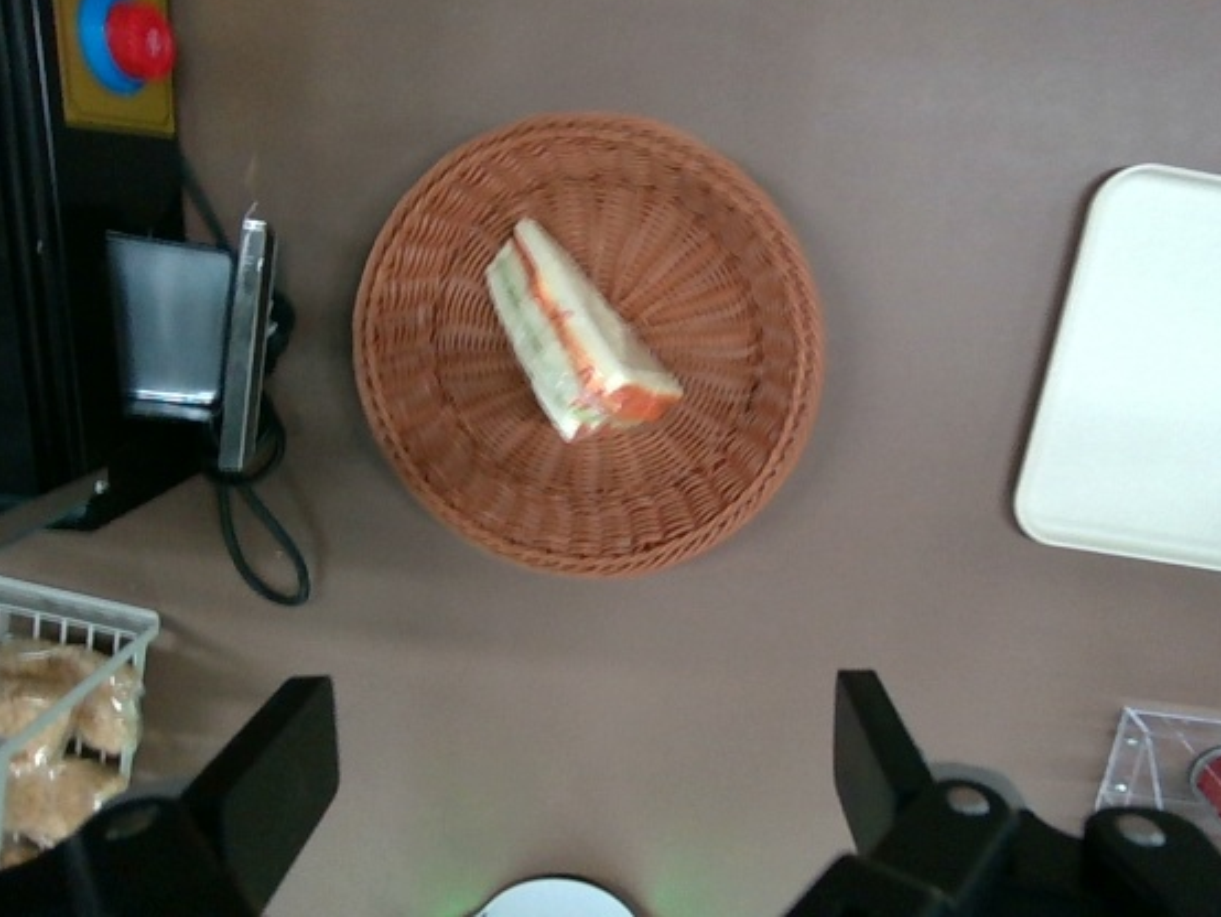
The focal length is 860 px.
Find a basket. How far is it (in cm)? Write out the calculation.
Pixel: (679, 239)
Endpoints: (355, 346), (820, 346)
Apparent size = 820 − 355 = 465 px
Physical size ≈ 29.0 cm
Distance from the camera = focal length × physical size ÷ apparent size = 860 × 29.0 ÷ 465 = 53.6 cm
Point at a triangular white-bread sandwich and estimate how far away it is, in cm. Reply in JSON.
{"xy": [591, 371], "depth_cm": 46.5}
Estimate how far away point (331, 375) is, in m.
0.594
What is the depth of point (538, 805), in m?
0.676
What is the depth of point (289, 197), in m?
0.566
